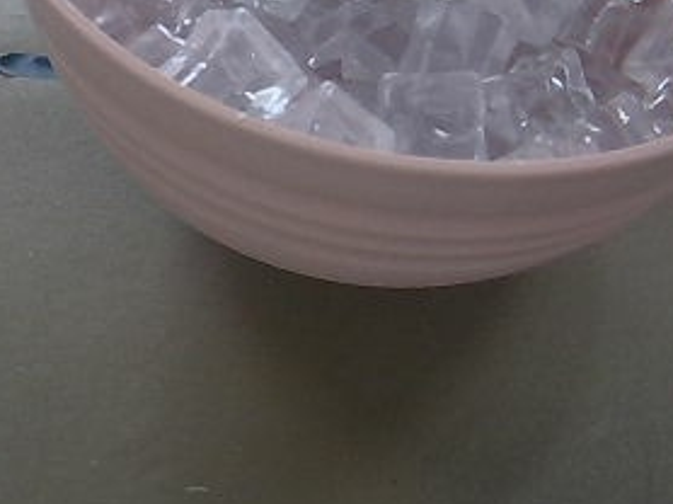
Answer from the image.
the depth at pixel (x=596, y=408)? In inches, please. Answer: 12.0
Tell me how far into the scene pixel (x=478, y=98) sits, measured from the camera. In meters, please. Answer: 0.267
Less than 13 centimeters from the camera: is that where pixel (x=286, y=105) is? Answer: No
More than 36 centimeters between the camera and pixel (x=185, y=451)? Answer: No
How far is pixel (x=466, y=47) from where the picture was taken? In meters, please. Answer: 0.291
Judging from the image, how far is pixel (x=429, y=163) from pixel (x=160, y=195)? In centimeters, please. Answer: 7.4
